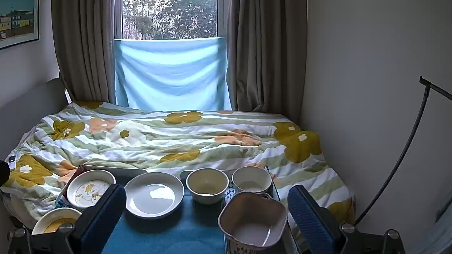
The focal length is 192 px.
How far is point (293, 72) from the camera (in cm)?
138.1
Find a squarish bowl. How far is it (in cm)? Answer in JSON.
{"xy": [252, 220], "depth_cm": 44.8}
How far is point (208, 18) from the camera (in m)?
1.447
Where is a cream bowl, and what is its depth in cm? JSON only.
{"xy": [207, 184], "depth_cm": 55.2}
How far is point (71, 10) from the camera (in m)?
1.089
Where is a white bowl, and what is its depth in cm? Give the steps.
Location: (252, 179)
Opposite edges: (232, 179), (272, 179)
Size in the image = 272 − 232 = 40 px
True size ≈ 11.6 cm
Depth = focal length × true size ÷ size in the image = 192 × 11.6 ÷ 40 = 55.7 cm
